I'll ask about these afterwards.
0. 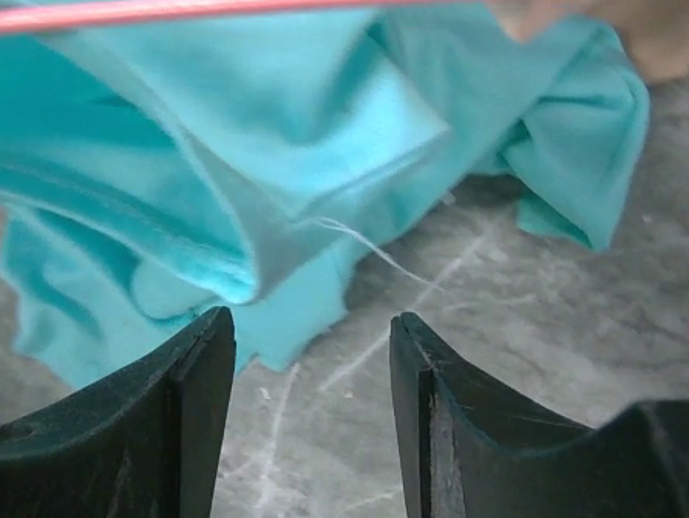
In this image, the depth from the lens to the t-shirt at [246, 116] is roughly 15.0 cm.
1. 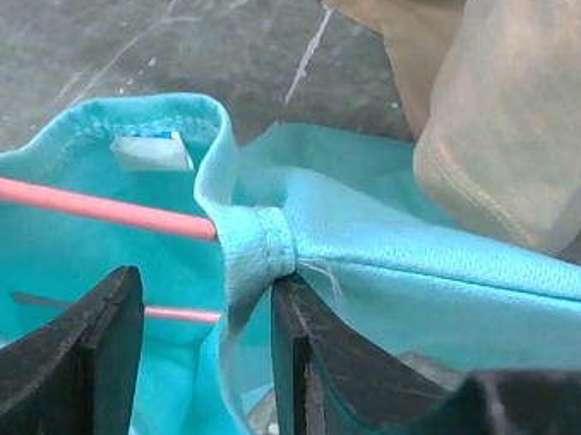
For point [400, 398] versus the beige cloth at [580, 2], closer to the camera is point [400, 398].
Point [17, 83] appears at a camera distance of 47.2 cm.
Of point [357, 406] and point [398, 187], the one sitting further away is point [398, 187].
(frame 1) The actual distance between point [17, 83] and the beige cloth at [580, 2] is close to 40.7 cm.
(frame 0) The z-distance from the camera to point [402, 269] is 31.9 cm.
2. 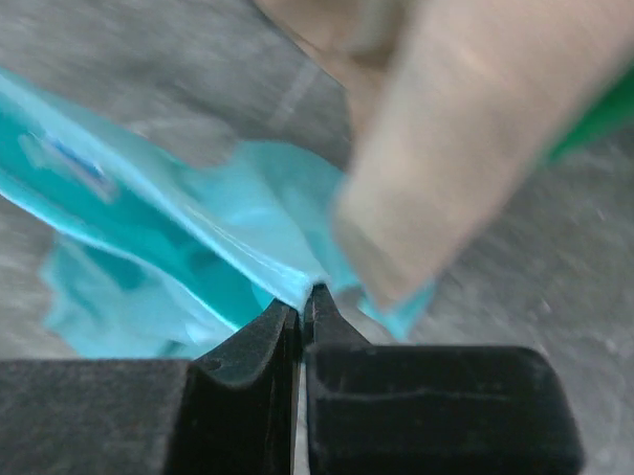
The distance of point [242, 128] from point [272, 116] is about 3.2 cm.
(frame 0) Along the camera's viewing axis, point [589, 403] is 29.5 cm out.
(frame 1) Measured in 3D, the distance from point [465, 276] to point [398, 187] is 26.5 cm.
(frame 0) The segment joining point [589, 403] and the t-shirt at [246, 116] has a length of 22.9 cm.
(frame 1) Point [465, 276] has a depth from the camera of 14.9 cm.
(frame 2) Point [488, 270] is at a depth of 40.7 cm.
